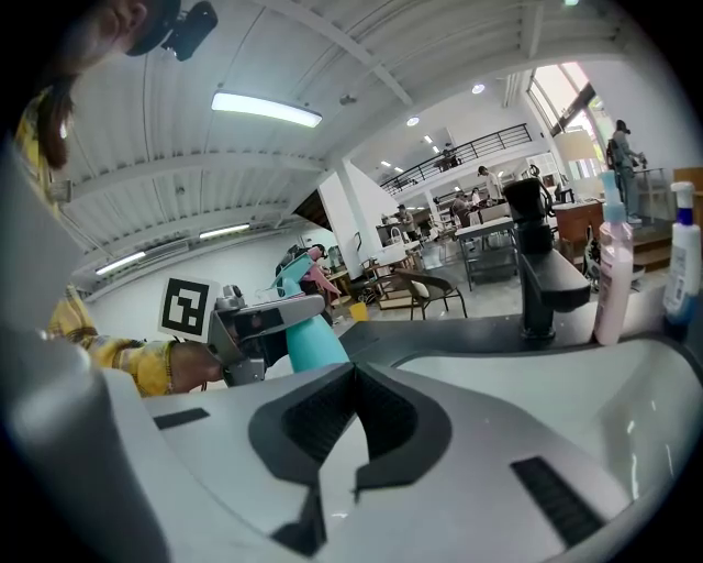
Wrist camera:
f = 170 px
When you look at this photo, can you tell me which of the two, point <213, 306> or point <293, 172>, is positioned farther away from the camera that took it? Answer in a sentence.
It's point <293, 172>.
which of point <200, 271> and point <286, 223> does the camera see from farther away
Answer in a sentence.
I'd go with point <286, 223>.
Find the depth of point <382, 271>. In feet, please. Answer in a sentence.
It's 9.0 ft away.
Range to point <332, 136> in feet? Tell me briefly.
Somewhere near 7.2 ft.
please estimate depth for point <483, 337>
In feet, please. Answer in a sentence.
Point <483, 337> sits about 0.7 ft away.
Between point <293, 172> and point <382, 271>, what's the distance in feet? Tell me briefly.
Just about 8.4 ft.
